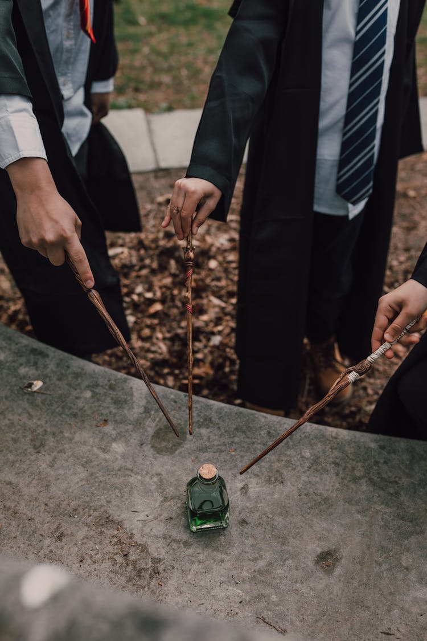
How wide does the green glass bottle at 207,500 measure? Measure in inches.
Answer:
~2.3 in.
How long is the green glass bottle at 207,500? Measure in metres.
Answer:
~0.090 m.
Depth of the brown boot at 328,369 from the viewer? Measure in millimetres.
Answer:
~1821 mm.
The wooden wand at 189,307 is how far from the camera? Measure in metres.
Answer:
~1.196 m.
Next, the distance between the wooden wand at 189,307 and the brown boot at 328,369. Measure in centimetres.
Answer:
~70.0 cm.
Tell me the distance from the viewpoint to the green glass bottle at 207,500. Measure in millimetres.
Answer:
~1126 mm.
